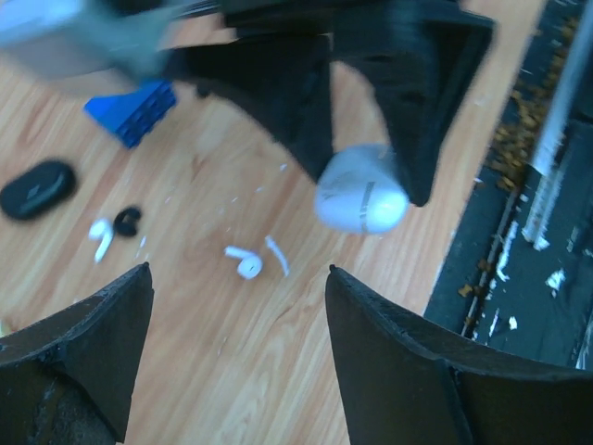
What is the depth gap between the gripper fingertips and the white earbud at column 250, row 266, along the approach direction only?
3.2in

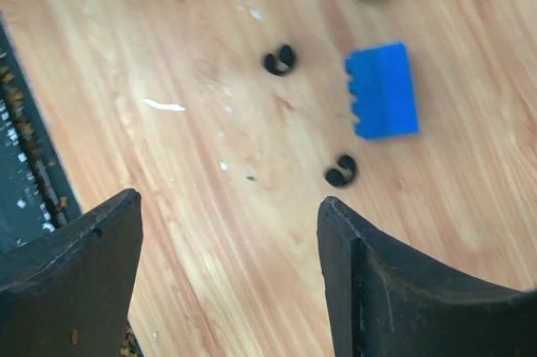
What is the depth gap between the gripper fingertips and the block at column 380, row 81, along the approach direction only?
6.2in

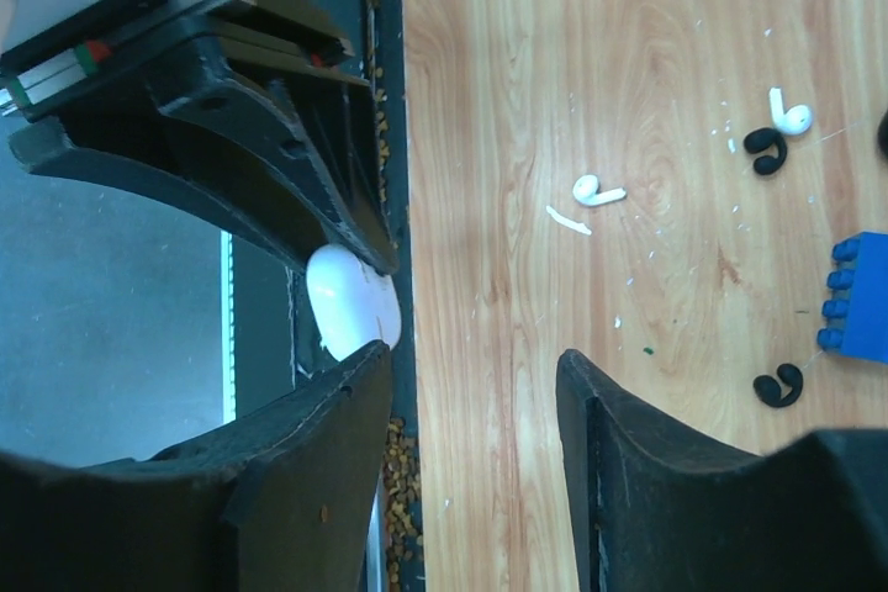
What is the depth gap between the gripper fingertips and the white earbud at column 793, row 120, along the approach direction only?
7.3in

